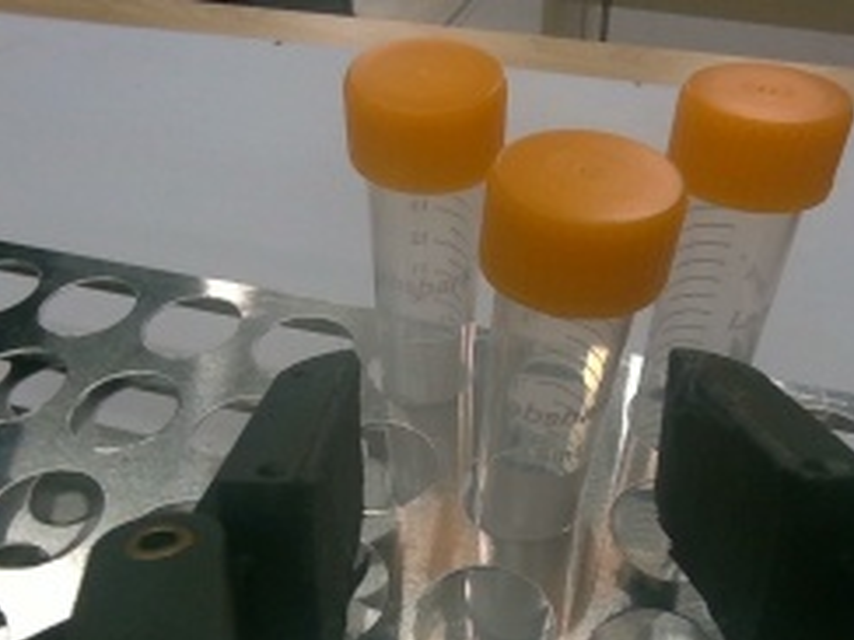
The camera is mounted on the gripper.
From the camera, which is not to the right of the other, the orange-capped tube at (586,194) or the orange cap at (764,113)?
The orange-capped tube
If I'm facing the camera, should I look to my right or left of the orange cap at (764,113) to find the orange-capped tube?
Right
